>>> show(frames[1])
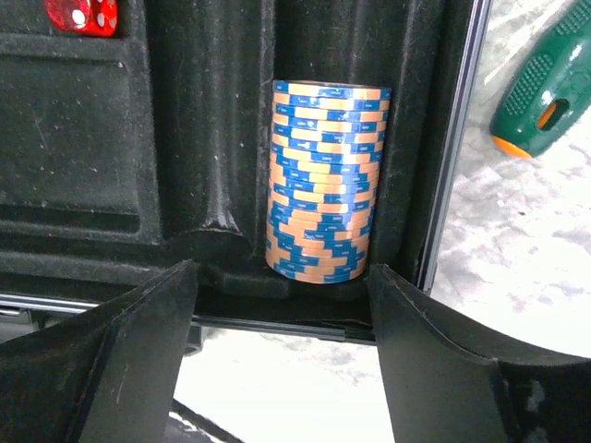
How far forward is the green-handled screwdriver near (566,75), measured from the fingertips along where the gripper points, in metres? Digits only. 0.038
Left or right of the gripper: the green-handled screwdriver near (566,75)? right
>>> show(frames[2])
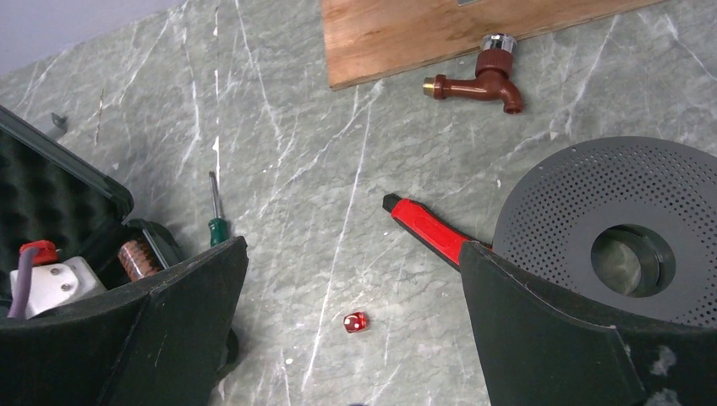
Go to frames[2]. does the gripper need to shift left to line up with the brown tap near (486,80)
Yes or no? No
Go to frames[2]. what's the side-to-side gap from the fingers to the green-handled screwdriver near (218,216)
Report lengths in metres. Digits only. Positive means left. 0.182
